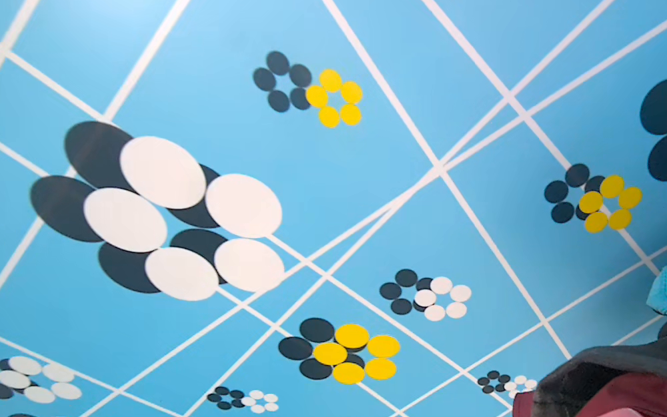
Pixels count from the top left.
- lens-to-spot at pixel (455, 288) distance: 41 cm
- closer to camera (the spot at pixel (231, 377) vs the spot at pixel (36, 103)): the spot at pixel (36, 103)
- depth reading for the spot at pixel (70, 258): 45 cm
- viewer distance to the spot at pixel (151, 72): 36 cm
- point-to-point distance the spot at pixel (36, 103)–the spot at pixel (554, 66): 35 cm
